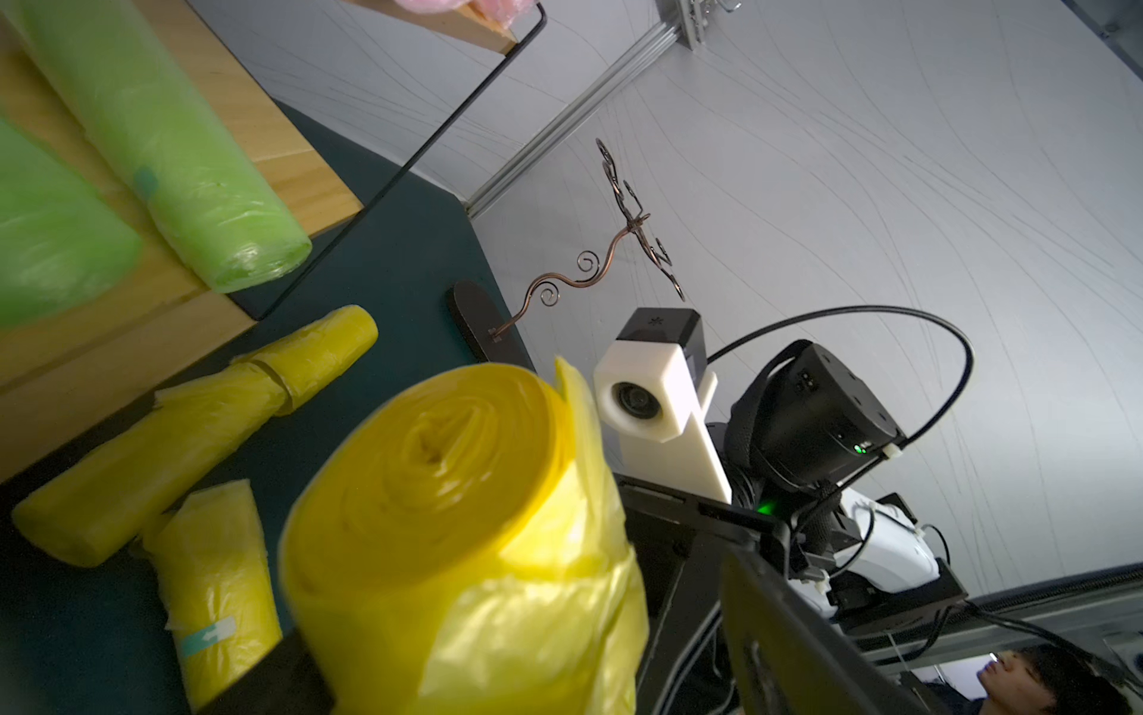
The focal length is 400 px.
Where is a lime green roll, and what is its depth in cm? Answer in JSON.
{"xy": [149, 120], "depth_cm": 17.3}
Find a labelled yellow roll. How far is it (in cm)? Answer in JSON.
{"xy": [204, 544], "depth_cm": 24.7}
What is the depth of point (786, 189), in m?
0.677
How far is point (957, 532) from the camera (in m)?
0.554
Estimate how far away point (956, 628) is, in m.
0.514
